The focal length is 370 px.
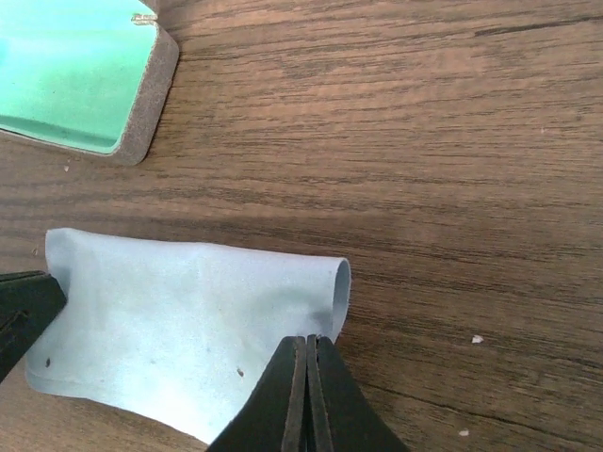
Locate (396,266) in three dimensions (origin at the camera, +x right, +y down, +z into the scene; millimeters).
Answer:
(32, 13, 123)

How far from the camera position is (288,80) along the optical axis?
15.2 centimetres

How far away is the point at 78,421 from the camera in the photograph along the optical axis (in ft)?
0.534

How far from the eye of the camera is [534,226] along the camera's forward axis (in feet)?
0.358

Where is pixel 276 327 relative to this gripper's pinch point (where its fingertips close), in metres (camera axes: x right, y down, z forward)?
(-0.009, -0.003, 0.020)

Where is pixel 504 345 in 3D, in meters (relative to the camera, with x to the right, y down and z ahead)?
(0.060, 0.035, 0.107)

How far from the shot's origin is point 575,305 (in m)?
0.102

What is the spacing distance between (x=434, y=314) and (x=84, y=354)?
0.139m

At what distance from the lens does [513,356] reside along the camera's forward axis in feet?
0.346

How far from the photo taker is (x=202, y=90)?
6.67 inches

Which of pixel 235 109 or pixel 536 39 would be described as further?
pixel 235 109

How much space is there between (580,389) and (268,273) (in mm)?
92

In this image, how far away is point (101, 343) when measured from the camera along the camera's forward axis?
0.149m

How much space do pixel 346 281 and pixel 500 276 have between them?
0.047 m

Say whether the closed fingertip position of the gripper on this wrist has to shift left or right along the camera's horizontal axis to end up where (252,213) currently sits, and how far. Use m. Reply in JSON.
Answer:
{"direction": "left", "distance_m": 0.020}

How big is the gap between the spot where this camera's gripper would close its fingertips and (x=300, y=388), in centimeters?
2.7

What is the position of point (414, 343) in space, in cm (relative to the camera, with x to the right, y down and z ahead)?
(3.6, 3.7, 11.6)

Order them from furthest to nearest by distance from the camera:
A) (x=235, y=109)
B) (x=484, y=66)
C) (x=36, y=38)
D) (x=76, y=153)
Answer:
1. (x=36, y=38)
2. (x=76, y=153)
3. (x=235, y=109)
4. (x=484, y=66)

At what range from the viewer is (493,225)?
0.373 feet

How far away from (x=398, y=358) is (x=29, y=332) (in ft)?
0.461

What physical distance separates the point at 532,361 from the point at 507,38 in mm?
103

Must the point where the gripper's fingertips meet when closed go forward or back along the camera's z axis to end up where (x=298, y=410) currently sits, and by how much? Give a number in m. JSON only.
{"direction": "back", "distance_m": 0.033}

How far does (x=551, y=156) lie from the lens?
11.1cm

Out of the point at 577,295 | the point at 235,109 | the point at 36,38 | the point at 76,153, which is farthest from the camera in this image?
the point at 36,38

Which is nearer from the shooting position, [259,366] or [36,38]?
[259,366]

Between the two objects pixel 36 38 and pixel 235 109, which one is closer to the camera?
pixel 235 109

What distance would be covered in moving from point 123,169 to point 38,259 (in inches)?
2.78
